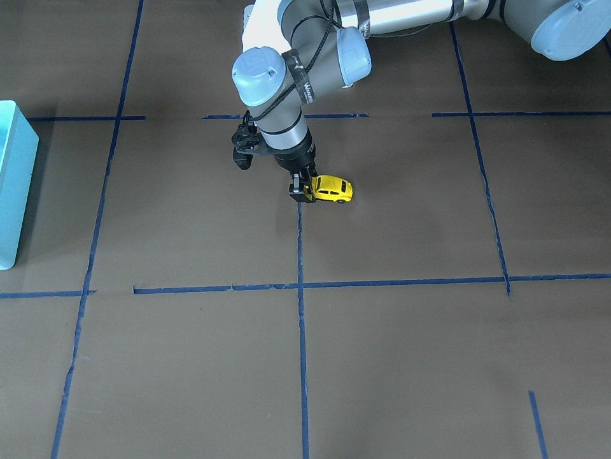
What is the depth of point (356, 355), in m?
0.787
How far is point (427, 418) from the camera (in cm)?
75.1
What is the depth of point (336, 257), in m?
0.858
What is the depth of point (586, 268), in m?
0.879
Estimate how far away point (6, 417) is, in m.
0.725
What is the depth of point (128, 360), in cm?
76.5
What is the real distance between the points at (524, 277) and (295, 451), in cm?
53.1
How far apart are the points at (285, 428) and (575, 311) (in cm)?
58.0
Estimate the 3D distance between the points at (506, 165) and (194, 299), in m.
0.712
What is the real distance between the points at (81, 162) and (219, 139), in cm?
28.7
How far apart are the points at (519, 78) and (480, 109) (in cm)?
14.8
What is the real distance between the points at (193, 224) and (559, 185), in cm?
77.8
